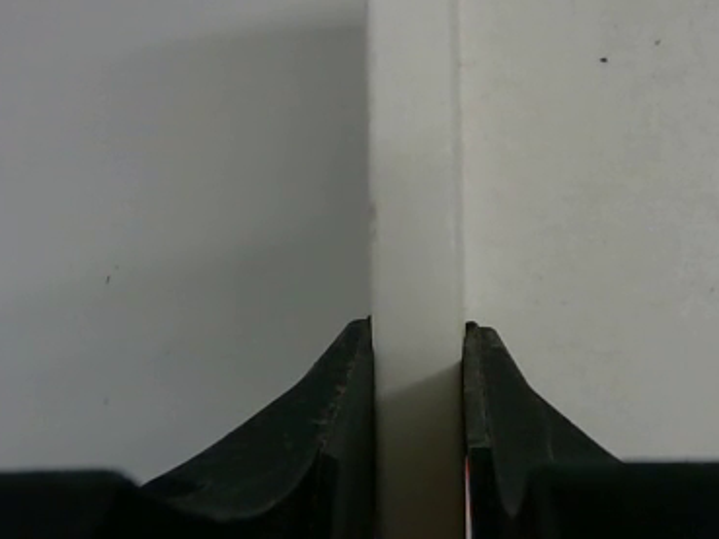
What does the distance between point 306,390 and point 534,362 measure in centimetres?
6.4

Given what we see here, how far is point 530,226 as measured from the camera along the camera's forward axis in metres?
0.15

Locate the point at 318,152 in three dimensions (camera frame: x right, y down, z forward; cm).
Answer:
(-2.0, -6.1, 40.2)

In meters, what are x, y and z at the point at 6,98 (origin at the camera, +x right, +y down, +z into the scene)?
(-0.185, -0.092, 0.428)

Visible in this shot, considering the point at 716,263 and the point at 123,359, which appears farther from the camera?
the point at 123,359

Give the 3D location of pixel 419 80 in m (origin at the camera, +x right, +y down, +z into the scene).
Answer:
(0.010, -0.032, 0.127)

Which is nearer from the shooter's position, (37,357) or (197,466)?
(197,466)

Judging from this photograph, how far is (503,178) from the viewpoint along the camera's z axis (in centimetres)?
15.5

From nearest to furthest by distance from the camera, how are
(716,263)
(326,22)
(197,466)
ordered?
(197,466) < (716,263) < (326,22)

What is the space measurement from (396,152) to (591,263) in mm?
53

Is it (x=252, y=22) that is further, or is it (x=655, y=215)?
(x=252, y=22)

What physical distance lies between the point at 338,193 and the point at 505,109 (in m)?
0.25

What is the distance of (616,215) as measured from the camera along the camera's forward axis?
6.01 inches

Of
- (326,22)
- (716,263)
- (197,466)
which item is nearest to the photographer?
(197,466)

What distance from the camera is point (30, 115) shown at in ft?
1.40

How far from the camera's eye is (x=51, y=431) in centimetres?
42.7

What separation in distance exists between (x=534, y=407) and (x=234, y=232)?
0.33m

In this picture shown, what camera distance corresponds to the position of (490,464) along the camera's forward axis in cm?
8.0

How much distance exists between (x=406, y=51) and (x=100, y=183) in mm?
326

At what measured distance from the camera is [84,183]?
16.60 inches

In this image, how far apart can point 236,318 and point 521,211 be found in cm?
27.5

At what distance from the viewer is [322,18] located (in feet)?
1.31

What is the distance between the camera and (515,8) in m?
0.15
